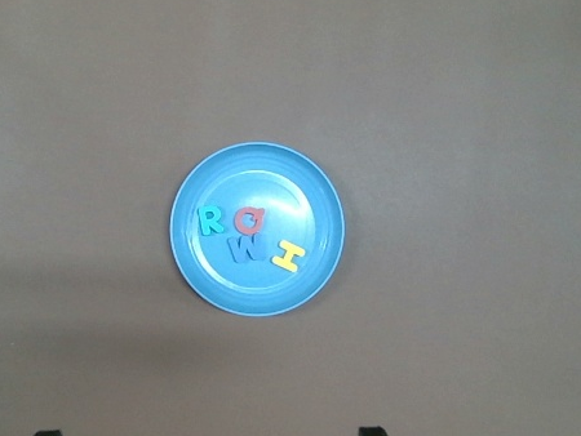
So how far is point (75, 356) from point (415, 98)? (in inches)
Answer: The distance is about 19.9 inches.
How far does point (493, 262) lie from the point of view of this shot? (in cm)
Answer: Roughly 60.9 centimeters.
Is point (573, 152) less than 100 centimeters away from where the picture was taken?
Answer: Yes
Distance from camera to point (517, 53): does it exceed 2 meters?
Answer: No
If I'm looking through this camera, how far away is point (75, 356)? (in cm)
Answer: Maybe 57.1 centimeters.
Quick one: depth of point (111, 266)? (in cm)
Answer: Around 57.6 centimeters.
